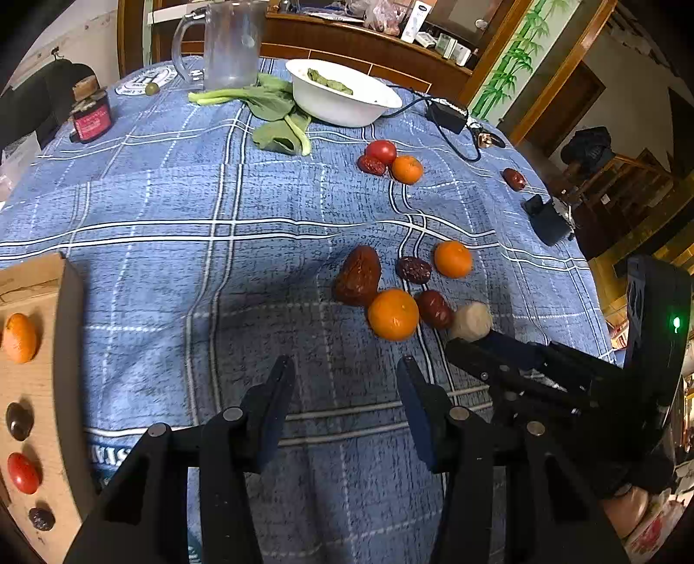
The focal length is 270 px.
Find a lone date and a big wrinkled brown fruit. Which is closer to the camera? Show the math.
Lone date: pixel (514, 179), depth ≈ 34.2 cm
Big wrinkled brown fruit: pixel (358, 276), depth ≈ 16.6 cm
Compare the depths: 16.6 < 34.2
Closer: big wrinkled brown fruit
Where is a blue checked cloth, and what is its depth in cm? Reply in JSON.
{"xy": [174, 195], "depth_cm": 17.8}
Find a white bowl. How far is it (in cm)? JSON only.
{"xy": [347, 98], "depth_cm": 22.1}
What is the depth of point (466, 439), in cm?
6.1
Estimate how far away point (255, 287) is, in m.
0.158
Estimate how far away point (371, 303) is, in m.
0.170
